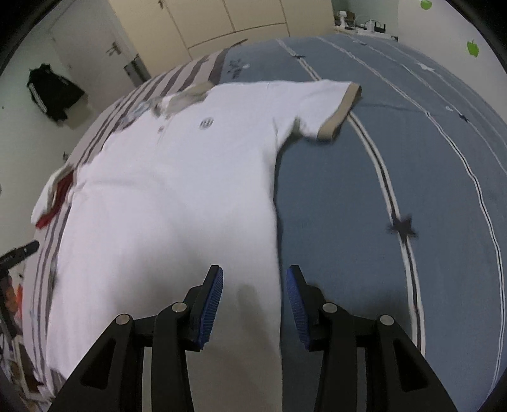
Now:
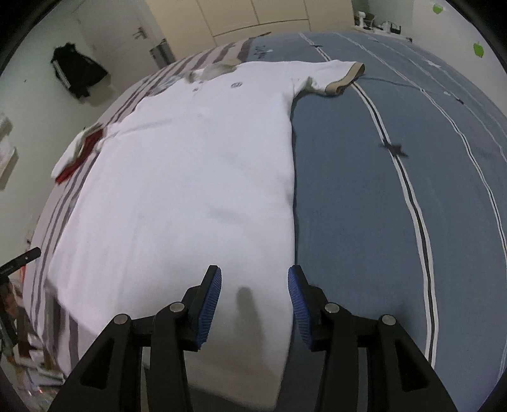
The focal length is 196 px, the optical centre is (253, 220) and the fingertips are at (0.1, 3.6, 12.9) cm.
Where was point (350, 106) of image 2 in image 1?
[348, 153]
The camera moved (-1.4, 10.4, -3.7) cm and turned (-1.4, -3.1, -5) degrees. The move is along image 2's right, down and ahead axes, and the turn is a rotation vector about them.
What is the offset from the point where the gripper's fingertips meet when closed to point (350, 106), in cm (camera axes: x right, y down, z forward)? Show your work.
Same point in image 1: (348, 153)
Lens distortion: too large to triangulate
Depth ≈ 22.7 cm
Right of the camera ≈ 14.2 cm
Down from the camera ≈ -16.9 cm
From the fingertips = (right, down, depth) - fingertips = (14.2, -16.9, 22.7) - (0.1, 3.6, 12.9) = (14.1, -20.5, 9.8) cm
Between the fingers? no
